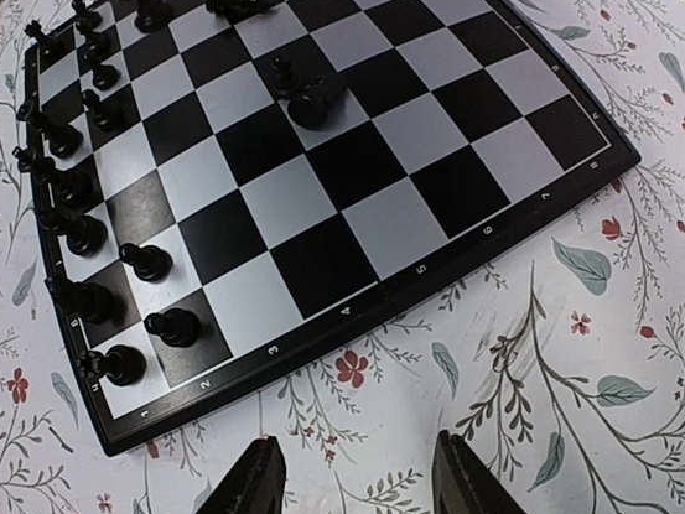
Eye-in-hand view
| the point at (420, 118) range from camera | 177 mm |
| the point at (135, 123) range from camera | 190 mm |
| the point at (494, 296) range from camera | 172 mm |
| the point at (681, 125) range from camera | 183 mm |
